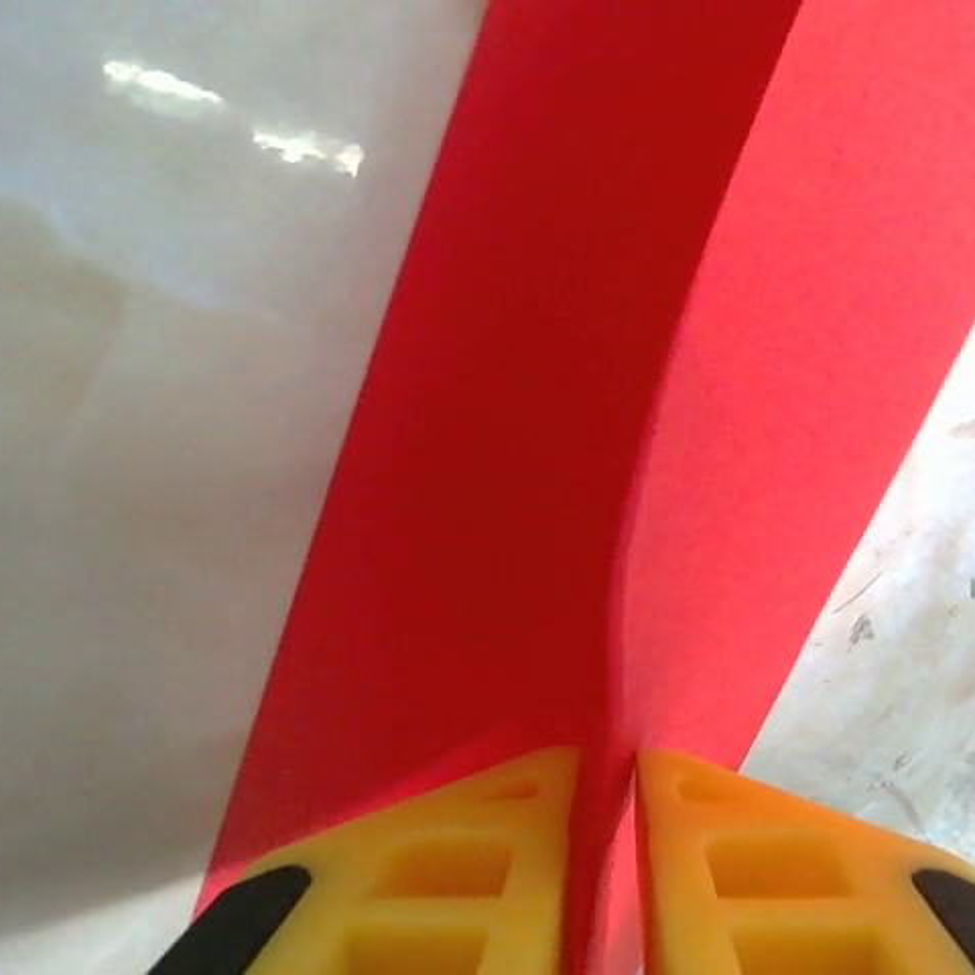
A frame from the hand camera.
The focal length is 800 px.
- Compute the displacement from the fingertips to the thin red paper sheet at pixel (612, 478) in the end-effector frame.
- The thin red paper sheet at pixel (612, 478) is 0.000 meters left, 0.033 meters up and 0.015 meters forward.
